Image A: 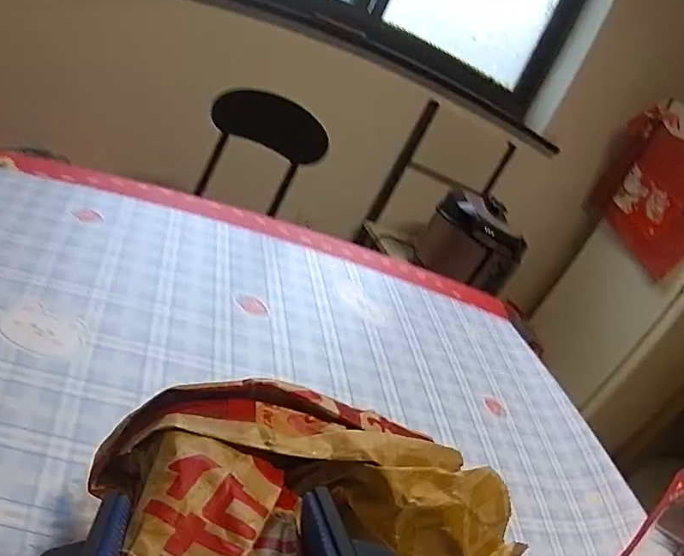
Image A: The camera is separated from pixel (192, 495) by 101 millimetres.
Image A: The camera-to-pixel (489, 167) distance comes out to 1687 millimetres.
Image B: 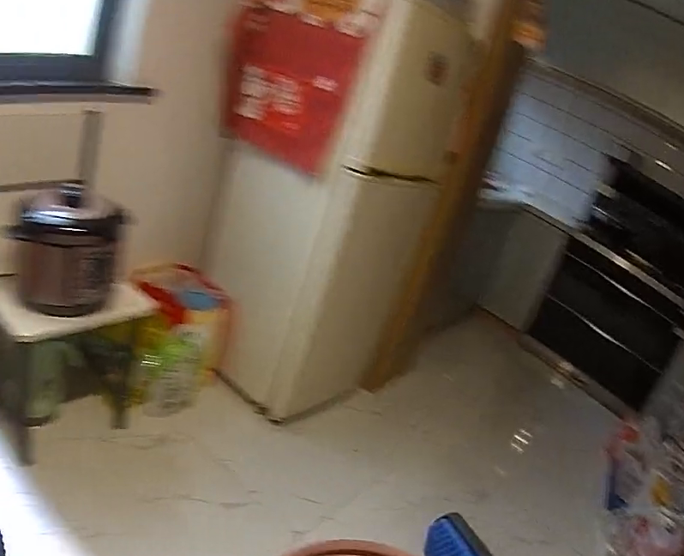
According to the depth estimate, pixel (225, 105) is 1696 millimetres from the camera.
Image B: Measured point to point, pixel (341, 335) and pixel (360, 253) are 302 millimetres apart.
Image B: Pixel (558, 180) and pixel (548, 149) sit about 218 millimetres from each other.
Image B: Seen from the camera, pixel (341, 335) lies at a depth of 1707 millimetres.
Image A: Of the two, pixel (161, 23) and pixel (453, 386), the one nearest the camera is pixel (453, 386).
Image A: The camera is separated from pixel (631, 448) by 1918 millimetres.
